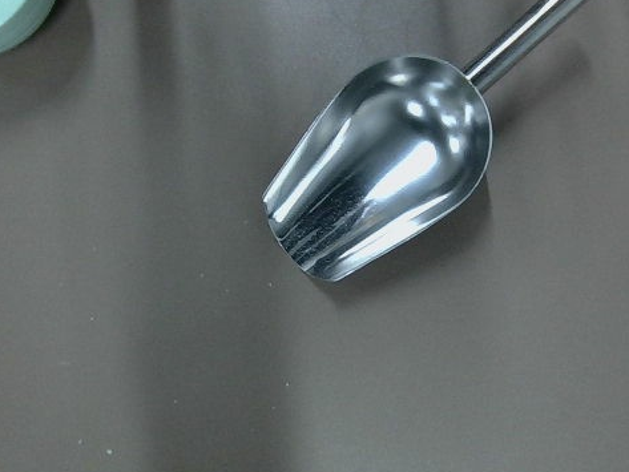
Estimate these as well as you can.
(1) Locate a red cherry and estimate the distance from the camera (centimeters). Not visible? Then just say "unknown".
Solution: unknown
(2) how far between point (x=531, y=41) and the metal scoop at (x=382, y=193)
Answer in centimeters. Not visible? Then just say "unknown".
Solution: 11.8
